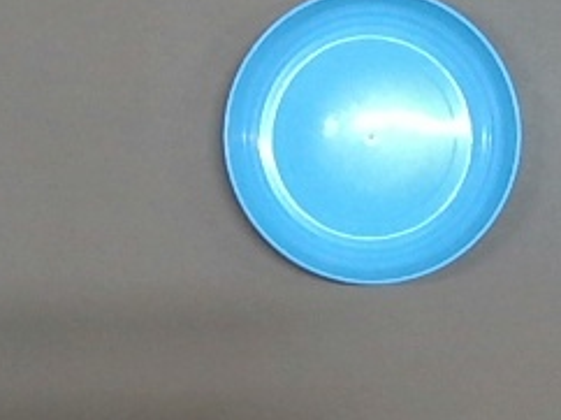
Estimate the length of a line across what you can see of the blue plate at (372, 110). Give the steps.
Actual size ≈ 19.6 cm
Edges: (226, 135), (520, 135)
Size in pixels = 520 - 226 = 294 px
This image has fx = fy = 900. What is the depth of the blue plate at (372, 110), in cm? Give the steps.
Depth = focal length · actual size / size in pixels = 900 · 19.6 / 294 = 60.0 cm
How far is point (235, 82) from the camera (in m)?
0.593
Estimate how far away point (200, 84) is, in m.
0.619
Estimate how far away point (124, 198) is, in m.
0.624
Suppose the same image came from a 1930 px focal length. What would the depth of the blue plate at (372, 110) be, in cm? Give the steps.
Depth = focal length · actual size / size in pixels = 1930 · 19.6 / 294 = 128.7 cm
